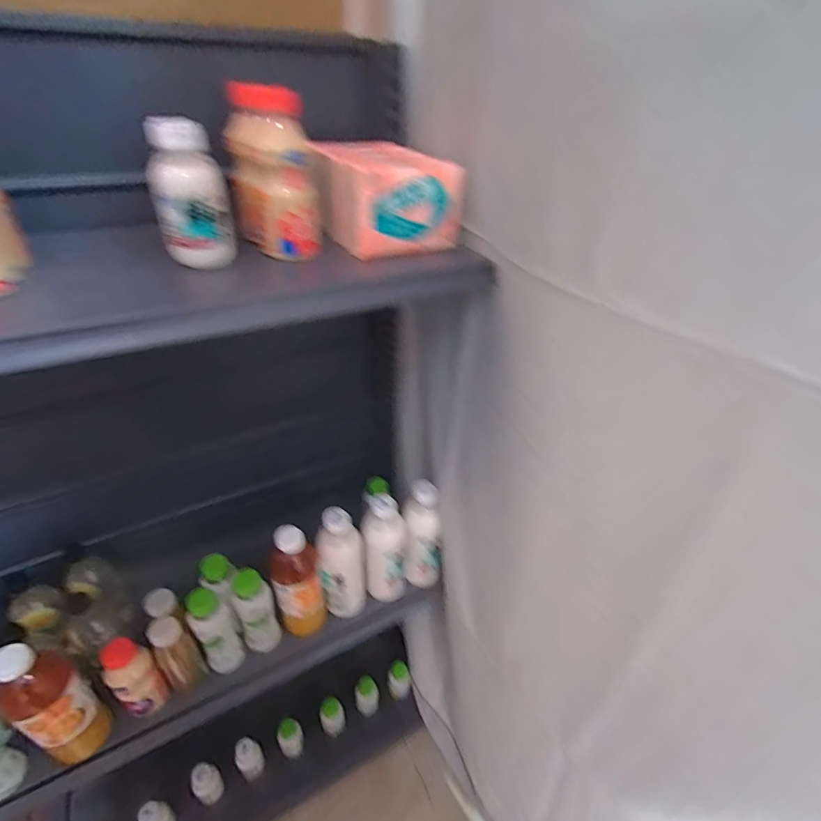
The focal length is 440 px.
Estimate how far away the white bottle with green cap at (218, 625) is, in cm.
74.7
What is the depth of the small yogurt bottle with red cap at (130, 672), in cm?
69.0
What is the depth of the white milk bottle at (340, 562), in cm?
81.6
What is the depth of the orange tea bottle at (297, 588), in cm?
78.1
